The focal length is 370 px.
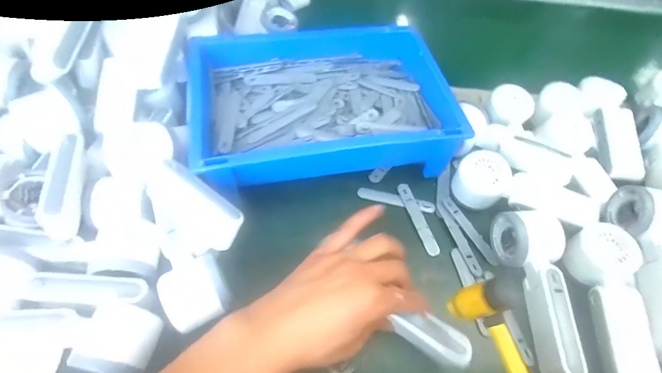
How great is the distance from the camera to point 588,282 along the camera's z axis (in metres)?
0.381

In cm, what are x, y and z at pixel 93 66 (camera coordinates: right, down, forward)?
(-27.0, -13.6, 41.9)

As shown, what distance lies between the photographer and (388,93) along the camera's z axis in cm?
49.2

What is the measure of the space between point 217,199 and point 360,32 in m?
0.331

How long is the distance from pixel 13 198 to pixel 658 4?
3.926 ft

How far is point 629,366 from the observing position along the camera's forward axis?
338 mm

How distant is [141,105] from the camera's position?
437 mm

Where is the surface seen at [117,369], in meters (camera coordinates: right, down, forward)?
(-0.170, 0.146, 0.294)

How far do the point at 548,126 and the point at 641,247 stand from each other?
17.7cm

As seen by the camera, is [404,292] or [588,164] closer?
[404,292]

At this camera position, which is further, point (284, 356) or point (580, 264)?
point (580, 264)

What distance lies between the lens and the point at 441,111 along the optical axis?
0.453m

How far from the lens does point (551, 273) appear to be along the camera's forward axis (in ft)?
1.194

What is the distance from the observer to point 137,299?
1.096 ft

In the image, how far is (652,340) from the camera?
13.47 inches

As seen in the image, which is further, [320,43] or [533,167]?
[320,43]

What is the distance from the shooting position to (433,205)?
1.458 feet

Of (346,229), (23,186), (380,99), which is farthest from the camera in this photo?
(380,99)

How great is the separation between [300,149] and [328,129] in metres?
0.046

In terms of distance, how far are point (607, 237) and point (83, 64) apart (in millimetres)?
592

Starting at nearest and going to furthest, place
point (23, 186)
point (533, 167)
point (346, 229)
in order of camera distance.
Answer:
point (346, 229) → point (23, 186) → point (533, 167)

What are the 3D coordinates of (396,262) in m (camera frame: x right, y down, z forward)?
(0.056, 0.065, 0.316)

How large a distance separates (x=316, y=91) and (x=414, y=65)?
5.54 inches
